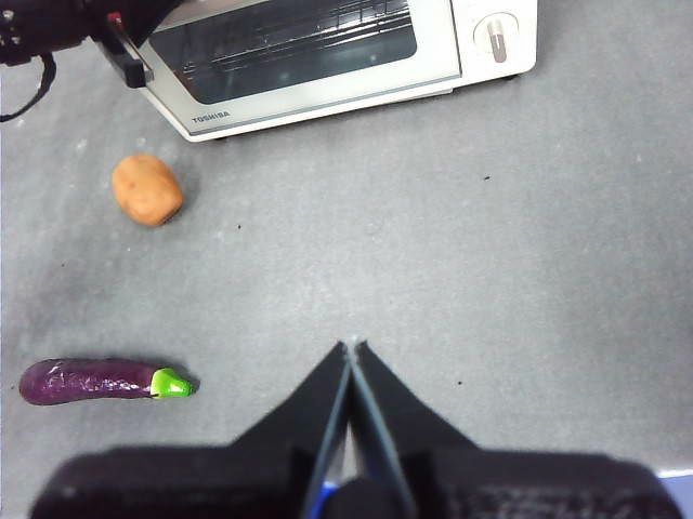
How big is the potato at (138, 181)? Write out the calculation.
Actual size ~ 7.4 cm
Edges: (119, 162), (171, 214)
Size in the image = sqrt((171 - 119)**2 + (214 - 162)**2) = 74 px
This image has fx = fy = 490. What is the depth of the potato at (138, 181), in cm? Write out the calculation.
Distance from the camera = focal length * actual size / size in the image = 490 * 7.4 / 74 = 49.0 cm
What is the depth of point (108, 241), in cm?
53.9
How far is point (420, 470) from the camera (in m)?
0.06
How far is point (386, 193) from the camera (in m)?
0.47
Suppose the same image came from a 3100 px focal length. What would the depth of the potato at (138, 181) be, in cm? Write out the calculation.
Distance from the camera = focal length * actual size / size in the image = 3100 * 7.4 / 74 = 310.0 cm
